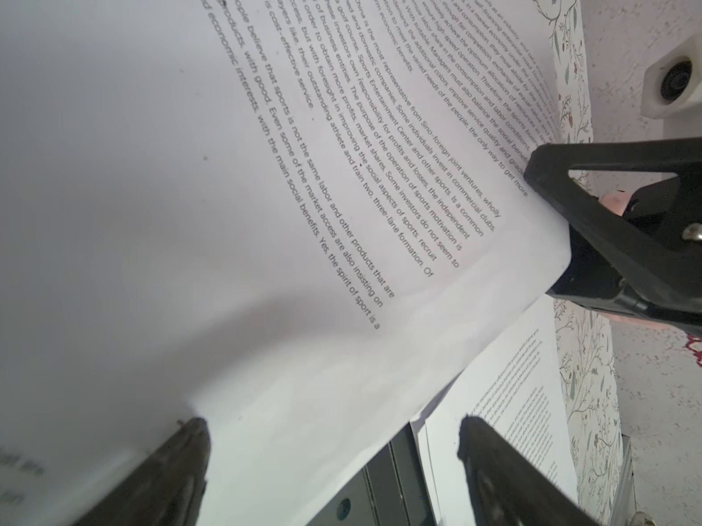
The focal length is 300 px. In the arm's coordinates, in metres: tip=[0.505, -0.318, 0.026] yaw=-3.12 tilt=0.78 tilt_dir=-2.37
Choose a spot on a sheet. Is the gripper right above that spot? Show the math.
Sheet: at (246, 230)
Going straight down, the gripper lands at: (293, 405)
Offset right in the picture ≈ -0.020 m
Offset up in the picture ≈ 0.063 m
Picture right, in the arm's axes = (cos(yaw), sin(yaw)) = (cos(-3.12), sin(-3.12)) = (-1.000, -0.022)
Picture up, in the arm's axes = (-sin(yaw), cos(yaw)) = (0.022, -1.000)
Move = offset right × picture right + offset up × picture up = -0.020 × (-1.000, -0.022) + 0.063 × (0.022, -1.000) = (0.021, -0.063) m
Goal = tip + move = (0.505, -0.318) + (0.021, -0.063) = (0.526, -0.381) m
Length of the move = √(0.021² + (-0.063)²) = 0.066 m
Lined up (within 0.02 m)? 0.066 ≥ 0.02, so no
